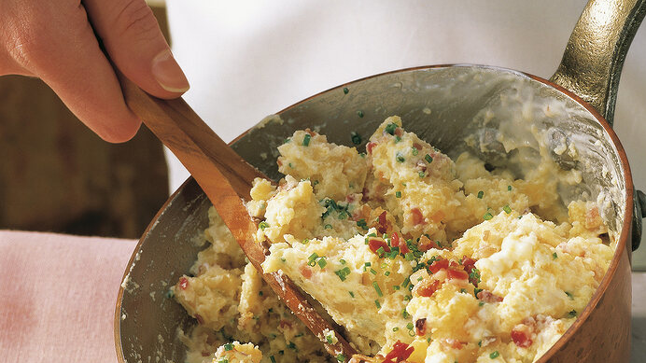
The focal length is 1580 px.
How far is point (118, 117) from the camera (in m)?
0.61
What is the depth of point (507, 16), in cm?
76.0
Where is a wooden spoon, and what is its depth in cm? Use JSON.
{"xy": [228, 198], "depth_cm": 61.7}
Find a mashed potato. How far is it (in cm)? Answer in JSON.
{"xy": [388, 292], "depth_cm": 58.9}
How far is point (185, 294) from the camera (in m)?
0.62
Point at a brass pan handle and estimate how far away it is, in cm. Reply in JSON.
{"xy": [609, 33], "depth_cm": 60.8}
